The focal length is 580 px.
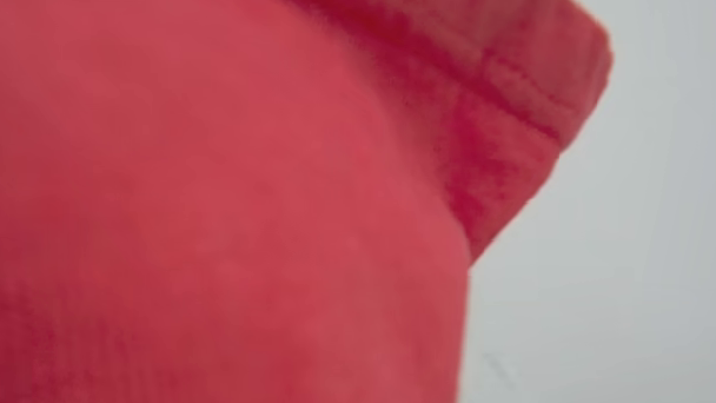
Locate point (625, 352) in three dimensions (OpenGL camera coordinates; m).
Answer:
(0.250, -0.141, -0.533)

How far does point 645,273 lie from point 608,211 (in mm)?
67

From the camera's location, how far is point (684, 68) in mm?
505

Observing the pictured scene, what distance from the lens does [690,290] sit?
1.700 feet

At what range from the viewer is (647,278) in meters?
0.524

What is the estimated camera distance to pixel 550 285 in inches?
21.26

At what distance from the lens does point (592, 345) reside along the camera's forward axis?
1.764ft

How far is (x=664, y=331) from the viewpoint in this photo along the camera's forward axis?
20.67 inches

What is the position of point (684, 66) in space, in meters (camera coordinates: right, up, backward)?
(0.268, 0.109, -0.505)

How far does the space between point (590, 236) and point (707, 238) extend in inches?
3.81

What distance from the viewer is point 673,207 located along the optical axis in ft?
1.690

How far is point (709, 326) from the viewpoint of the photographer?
1.698ft

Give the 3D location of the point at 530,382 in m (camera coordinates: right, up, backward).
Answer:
(0.168, -0.177, -0.551)

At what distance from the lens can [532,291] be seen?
0.544 meters
